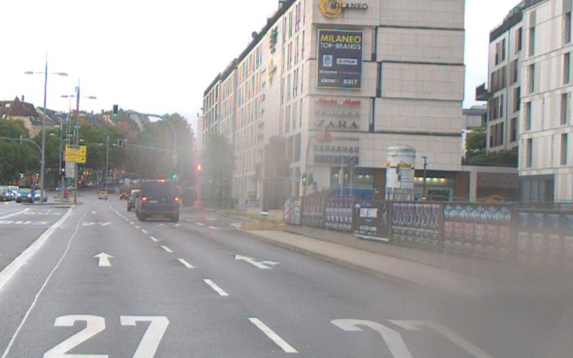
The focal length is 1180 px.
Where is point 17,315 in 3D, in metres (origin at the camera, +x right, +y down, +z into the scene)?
(-3.25, 1.58, 14.03)

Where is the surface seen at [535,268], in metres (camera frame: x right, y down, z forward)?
(3.68, 1.27, 18.25)

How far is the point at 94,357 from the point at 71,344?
868mm

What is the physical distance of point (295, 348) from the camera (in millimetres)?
11769

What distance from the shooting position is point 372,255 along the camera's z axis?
89.0 ft

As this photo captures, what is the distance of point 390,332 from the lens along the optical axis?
1338cm

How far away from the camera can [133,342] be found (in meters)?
11.8

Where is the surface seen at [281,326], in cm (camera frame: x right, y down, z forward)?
(-6, 161, 1357)

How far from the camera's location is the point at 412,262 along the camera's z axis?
24.3 meters

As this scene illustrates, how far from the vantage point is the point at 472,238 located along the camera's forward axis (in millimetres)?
21407

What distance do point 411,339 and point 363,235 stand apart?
55.8ft

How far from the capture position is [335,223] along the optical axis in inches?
1315

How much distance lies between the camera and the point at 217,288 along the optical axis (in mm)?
18804

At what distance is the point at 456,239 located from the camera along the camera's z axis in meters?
22.3

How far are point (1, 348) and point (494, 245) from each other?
1110 centimetres

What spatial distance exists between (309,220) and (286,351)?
26.4 metres

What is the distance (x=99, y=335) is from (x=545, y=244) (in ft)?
26.9
